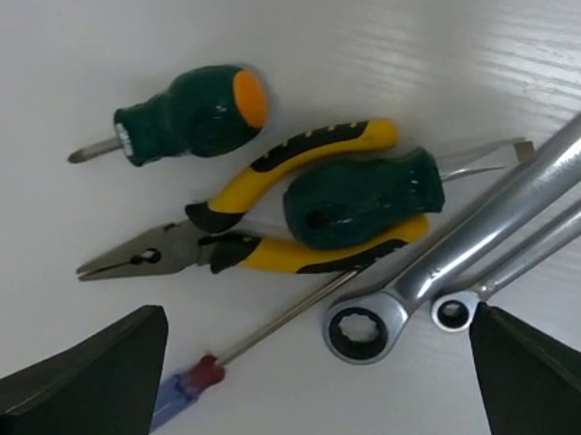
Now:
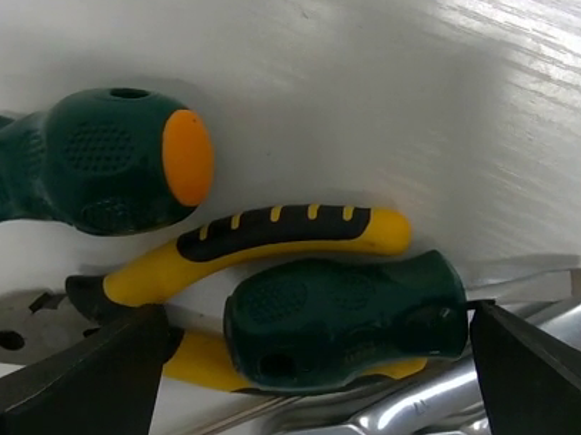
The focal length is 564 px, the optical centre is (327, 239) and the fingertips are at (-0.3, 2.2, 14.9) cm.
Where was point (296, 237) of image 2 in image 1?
[323, 142]
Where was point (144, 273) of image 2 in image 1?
[232, 190]
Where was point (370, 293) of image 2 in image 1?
[375, 175]
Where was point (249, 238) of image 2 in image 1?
[294, 150]
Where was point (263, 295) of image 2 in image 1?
[305, 180]
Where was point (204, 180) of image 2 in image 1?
[262, 110]
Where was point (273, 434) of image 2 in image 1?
[333, 306]
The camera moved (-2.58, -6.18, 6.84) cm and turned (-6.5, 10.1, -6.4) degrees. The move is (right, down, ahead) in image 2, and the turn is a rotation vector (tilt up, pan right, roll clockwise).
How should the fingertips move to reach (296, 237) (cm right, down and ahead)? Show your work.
In image 1: (323, 142)
Lens distortion: small
Without the rotation = (323, 142) rotated by (6.5, -10.1, 6.4) degrees = (236, 67)
Shift in y = 67 - 237 = -170 px
Pixels from centre = 67 - 239 = -172 px
Depth = (focal length * move down - pixels from centre * move ahead) / shift = (564 * (-6.18) - (-172) * 6.84) / (-170) = (-3485.52 - (-1176.48)) / (-170) = -2309.04 / (-170) = 13.6 cm
Right of the camera = (x - centre x) * depth / focal length = (296 - 327) * 13.6 / 564 = -0.7 cm
Down from the camera = (y - centre y) * depth / focal length = (237 - 239) * 13.6 / 564 = 0.0 cm
Offset = (right, down, depth) - fingertips = (-0.7, 0.0, 13.6) - (-0.3, 2.2, 14.9) = (-0.4, -2.2, -1.3) cm
If I closed now, would that point be between the fingertips? no
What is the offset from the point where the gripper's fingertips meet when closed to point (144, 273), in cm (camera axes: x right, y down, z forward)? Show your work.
In image 1: (232, 190)
Lens distortion: small
Without the rotation = (232, 190) rotated by (6.5, -10.1, 6.4) degrees = (133, 104)
Shift in y = 104 - 273 = -169 px
Pixels from centre = 104 - 239 = -135 px
Depth = (focal length * move down - pixels from centre * move ahead) / shift = (564 * (-6.18) - (-135) * 6.84) / (-169) = (-3485.52 - (-923.4)) / (-169) = -2562.12 / (-169) = 15.2 cm
Right of the camera = (x - centre x) * depth / focal length = (144 - 327) * 15.2 / 564 = -4.9 cm
Down from the camera = (y - centre y) * depth / focal length = (273 - 239) * 15.2 / 564 = 0.9 cm
Offset = (right, down, depth) - fingertips = (-4.9, 0.9, 15.2) - (-0.3, 2.2, 14.9) = (-4.6, -1.3, 0.3) cm
If I closed now, would that point be between the fingertips? maybe
